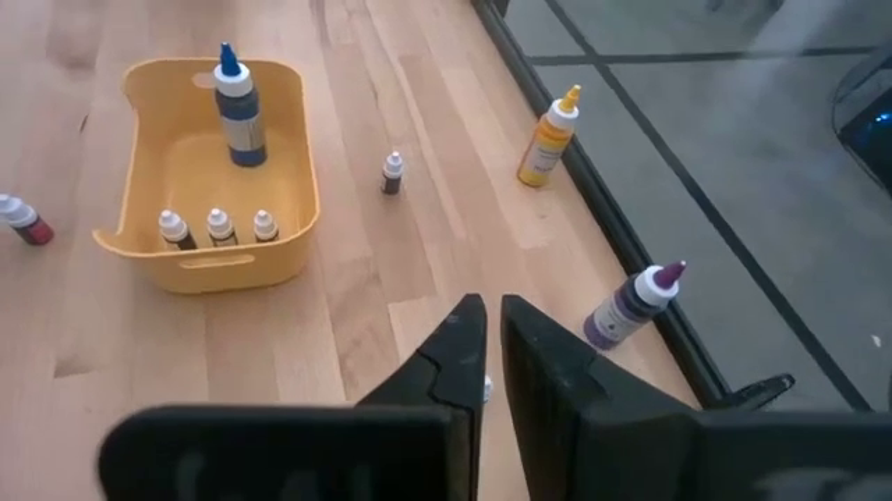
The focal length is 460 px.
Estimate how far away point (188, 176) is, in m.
0.414
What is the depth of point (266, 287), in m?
0.370
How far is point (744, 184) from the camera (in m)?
1.894
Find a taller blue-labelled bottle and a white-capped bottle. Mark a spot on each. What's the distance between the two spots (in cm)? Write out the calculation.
Taller blue-labelled bottle: pixel (237, 96), depth ≈ 37.1 cm
White-capped bottle: pixel (220, 230), depth ≈ 35.2 cm
Difference across the image ≈ 11.1 cm
Depth difference = 37.1 − 35.2 = 1.9 cm
Distance = √(difference across the image² + depth difference²) = √(11.1² + 1.9²) = 11.3 cm
